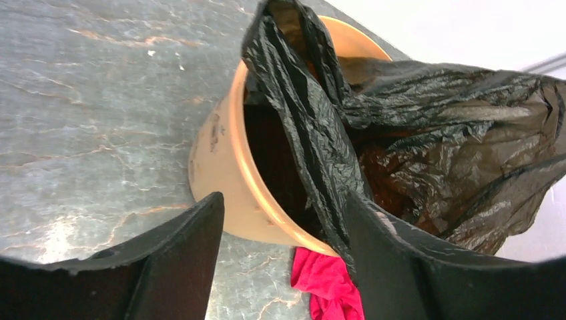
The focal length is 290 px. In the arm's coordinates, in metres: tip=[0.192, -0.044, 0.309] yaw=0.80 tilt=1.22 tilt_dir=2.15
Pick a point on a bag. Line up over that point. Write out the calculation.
Bag: at (417, 135)
Spot straight below the gripper: (175, 225)
Error right in the image ≈ 0.187 m
Error up in the image ≈ 0.084 m
Image right, in the arm's axes = (cos(yaw), sin(yaw)) = (cos(0.80), sin(0.80)) = (0.697, 0.717)
Image up, in the arm's axes = (-sin(yaw), cos(yaw)) = (-0.717, 0.697)
Move = error right · image right + error up · image up = 0.187 · (0.697, 0.717) + 0.084 · (-0.717, 0.697) = (0.070, 0.193) m
Goal = tip + move = (0.192, -0.044) + (0.070, 0.193) = (0.262, 0.149) m
Distance to move = √(0.070² + 0.193²) = 0.205 m
Lined up to begin with (within 0.02 m)? 0.205 ≥ 0.02, so no
